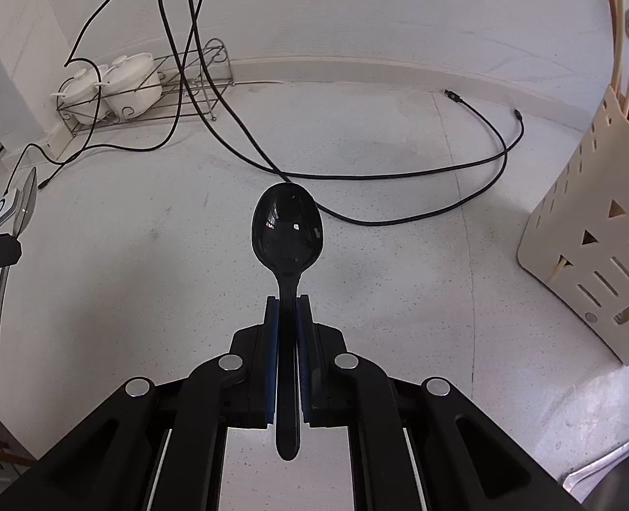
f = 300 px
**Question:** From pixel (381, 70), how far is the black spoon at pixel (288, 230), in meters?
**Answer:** Roughly 0.341 m in a straight line.

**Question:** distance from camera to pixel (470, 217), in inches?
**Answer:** Roughly 10.1 in.

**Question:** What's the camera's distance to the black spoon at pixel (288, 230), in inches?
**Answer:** About 5.2 in.

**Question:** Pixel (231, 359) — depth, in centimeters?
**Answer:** The depth is 8.0 cm.

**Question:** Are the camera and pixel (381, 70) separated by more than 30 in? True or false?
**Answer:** false

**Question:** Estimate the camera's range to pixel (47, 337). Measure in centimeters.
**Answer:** Roughly 21.0 cm from the viewpoint.

